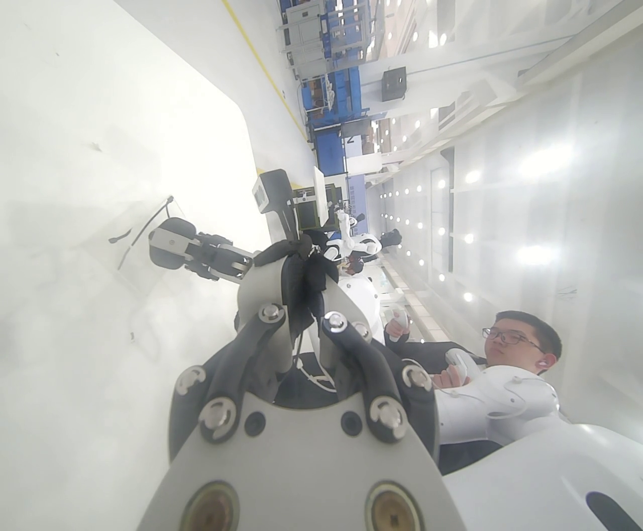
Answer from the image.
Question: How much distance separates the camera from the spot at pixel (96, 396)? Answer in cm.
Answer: approximately 21.5 centimeters

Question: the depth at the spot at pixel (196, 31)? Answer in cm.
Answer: approximately 164.2 centimeters

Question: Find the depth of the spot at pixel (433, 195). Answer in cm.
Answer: approximately 583.7 centimeters

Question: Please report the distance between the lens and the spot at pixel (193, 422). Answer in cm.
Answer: approximately 6.5 centimeters

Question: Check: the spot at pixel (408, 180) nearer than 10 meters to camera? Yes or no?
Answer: yes

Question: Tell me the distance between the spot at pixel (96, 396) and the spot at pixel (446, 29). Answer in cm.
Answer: approximately 620.3 centimeters

